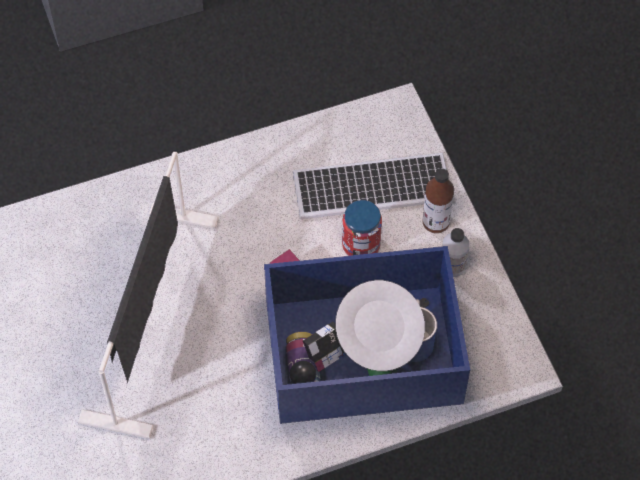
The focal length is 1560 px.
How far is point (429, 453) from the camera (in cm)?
414.5
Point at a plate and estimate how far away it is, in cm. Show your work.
Position in the image: (380, 325)
Endpoints: (380, 281), (380, 370)
Span in pixels = 370 - 281 = 89 px
Physical span ~ 19.1 cm
Depth = focal length * physical span / span in pixels = 1560 * 19.1 / 89 = 334.8 cm
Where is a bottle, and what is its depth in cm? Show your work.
Position in the image: (438, 202)
Endpoints: (425, 199), (452, 202)
Span in pixels = sqrt((452 - 425)**2 + (202 - 199)**2) = 27 px
Physical span ~ 6.0 cm
Depth = focal length * physical span / span in pixels = 1560 * 6.0 / 27 = 346.7 cm
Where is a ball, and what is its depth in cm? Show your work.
Position in the image: (302, 372)
Endpoints: (290, 372), (315, 372)
Span in pixels = 315 - 290 = 25 px
Physical span ~ 5.3 cm
Depth = focal length * physical span / span in pixels = 1560 * 5.3 / 25 = 330.7 cm
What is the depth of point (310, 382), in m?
3.214
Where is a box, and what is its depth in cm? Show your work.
Position in the image: (324, 347)
Endpoints: (309, 356), (337, 339)
Span in pixels = sqrt((337 - 309)**2 + (356 - 339)**2) = 33 px
Physical span ~ 7.2 cm
Depth = focal length * physical span / span in pixels = 1560 * 7.2 / 33 = 340.4 cm
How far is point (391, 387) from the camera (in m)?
3.258
